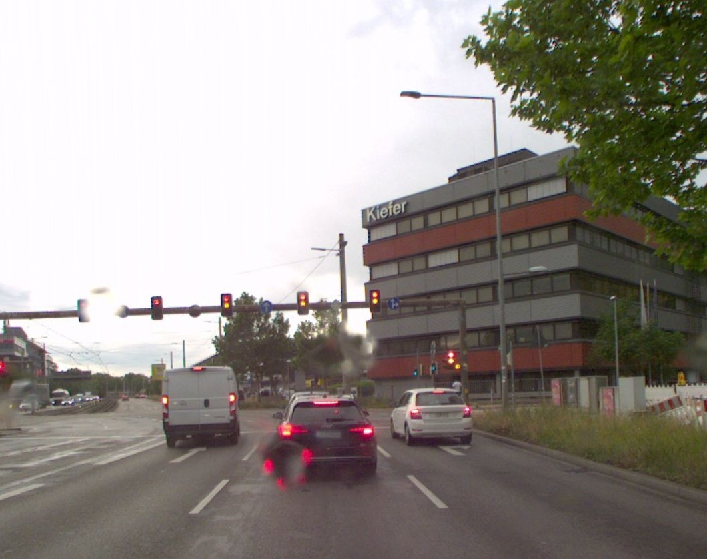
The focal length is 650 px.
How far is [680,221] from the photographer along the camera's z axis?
10.1 meters

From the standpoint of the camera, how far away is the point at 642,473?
9702 mm

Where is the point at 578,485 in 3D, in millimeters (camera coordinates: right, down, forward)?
(3279, 2992, 9339)

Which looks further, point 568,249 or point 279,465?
point 568,249

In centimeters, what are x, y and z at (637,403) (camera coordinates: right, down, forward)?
(732, 324, 1697)

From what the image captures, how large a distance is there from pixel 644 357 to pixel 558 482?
4285 centimetres

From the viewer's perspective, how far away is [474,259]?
60894mm

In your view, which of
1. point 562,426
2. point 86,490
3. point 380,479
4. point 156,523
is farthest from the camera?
point 562,426

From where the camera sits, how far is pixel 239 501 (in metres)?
8.17

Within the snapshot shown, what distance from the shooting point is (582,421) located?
595 inches

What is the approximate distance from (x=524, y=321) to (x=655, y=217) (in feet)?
155

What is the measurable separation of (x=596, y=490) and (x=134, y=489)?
6764 mm

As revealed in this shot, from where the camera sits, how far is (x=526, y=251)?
57.3m

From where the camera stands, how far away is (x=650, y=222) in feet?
35.2

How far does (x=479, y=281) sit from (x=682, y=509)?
5346 cm

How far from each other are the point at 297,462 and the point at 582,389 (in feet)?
40.6

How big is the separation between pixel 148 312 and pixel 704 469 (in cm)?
2430

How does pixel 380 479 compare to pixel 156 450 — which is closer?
pixel 380 479

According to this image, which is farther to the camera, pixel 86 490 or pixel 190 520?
pixel 86 490

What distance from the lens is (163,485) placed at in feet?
32.0

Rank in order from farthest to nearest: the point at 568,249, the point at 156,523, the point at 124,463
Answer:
the point at 568,249 > the point at 124,463 > the point at 156,523

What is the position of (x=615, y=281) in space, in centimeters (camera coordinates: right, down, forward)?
(2332, 50, 6048)

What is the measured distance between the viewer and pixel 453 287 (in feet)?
203
